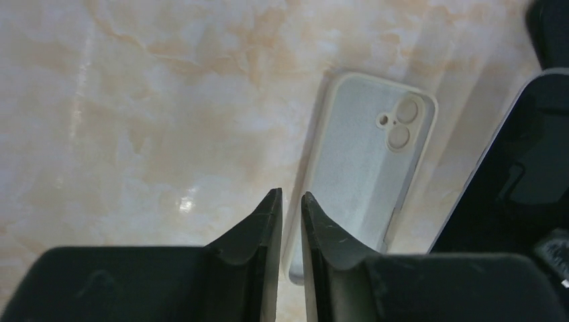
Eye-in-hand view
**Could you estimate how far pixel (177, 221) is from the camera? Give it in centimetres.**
About 18.4 centimetres.

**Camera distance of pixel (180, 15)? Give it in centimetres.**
It's 15.1 centimetres away.

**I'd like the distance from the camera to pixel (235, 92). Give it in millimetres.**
168 millimetres.

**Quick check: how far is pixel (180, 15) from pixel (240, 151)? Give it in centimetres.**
Straight line: 8.1 centimetres.

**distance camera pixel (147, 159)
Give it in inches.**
6.7 inches from the camera.

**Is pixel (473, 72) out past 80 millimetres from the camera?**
Yes.

